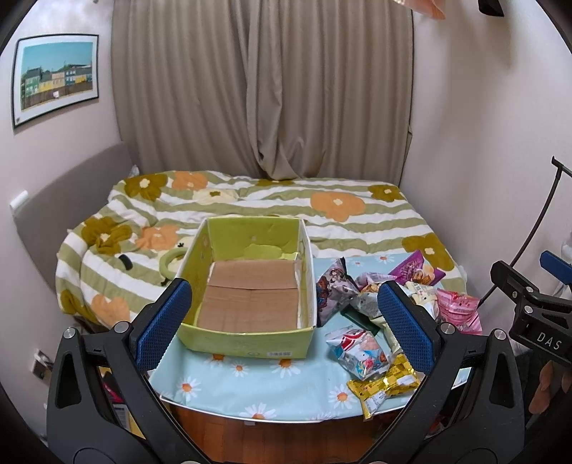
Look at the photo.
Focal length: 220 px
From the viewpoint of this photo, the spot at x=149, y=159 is 141.6 cm away.
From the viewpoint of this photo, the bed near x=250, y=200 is 124.9 cm away.
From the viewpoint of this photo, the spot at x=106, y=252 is 75.4 cm away.
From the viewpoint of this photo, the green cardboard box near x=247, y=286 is 51.3 cm away.
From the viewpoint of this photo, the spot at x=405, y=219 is 105.4 cm away.
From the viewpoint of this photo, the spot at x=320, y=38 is 104.6 cm away.
